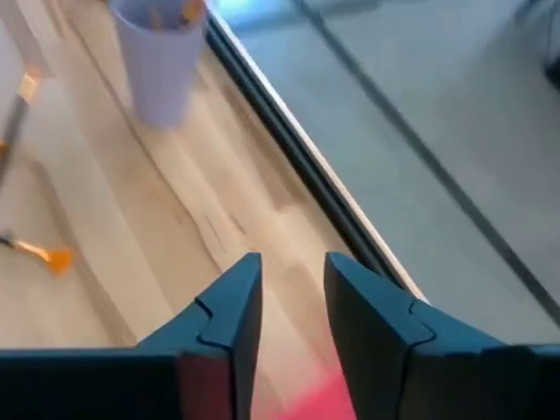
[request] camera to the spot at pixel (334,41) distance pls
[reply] 6.2 ft
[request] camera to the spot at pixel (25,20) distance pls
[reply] 1.4 ft
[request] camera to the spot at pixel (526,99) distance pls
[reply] 6.8 ft
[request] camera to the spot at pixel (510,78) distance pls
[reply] 7.0 ft
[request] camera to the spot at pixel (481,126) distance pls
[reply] 6.2 ft
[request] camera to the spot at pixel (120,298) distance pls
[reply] 1.0 ft
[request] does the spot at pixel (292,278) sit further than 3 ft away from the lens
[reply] no
